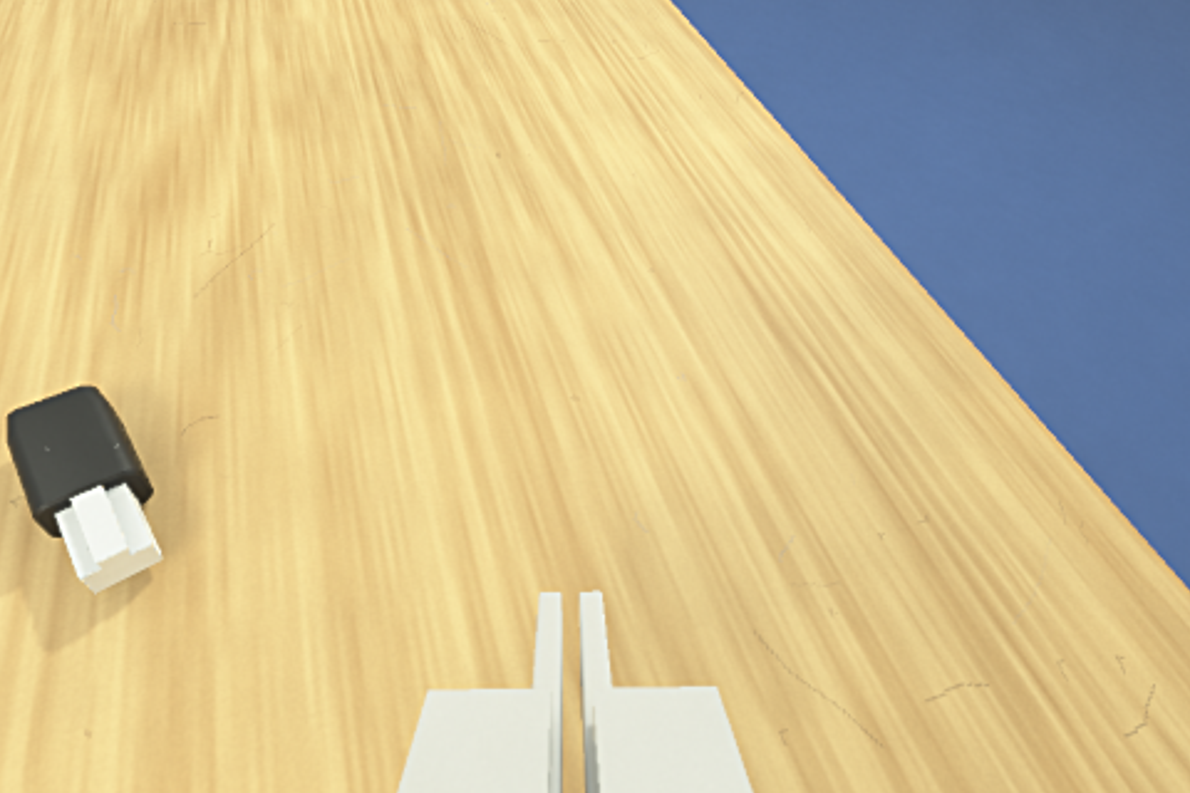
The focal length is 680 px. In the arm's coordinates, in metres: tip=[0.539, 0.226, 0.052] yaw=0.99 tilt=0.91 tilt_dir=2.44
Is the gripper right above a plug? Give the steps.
Plug: pixel (85, 484)
Where the gripper would land if lowered vertically: (553, 670)
Error right in the image ≈ -0.087 m
Error up in the image ≈ 0.027 m
Image right, in the arm's axes = (cos(yaw), sin(yaw)) = (cos(0.99), sin(0.99)) = (0.549, 0.836)
Image up, in the arm's axes = (-sin(yaw), cos(yaw)) = (-0.836, 0.549)
Move = error right × image right + error up × image up = -0.087 × (0.549, 0.836) + 0.027 × (-0.836, 0.549) = (-0.070, -0.058) m
New position = tip + move = (0.539, 0.226) + (-0.070, -0.058) = (0.469, 0.168) m
Distance to move = √((-0.070)² + (-0.058)²) = 0.091 m
Lined up (within 0.02 m)? 0.091 ≥ 0.02, so no
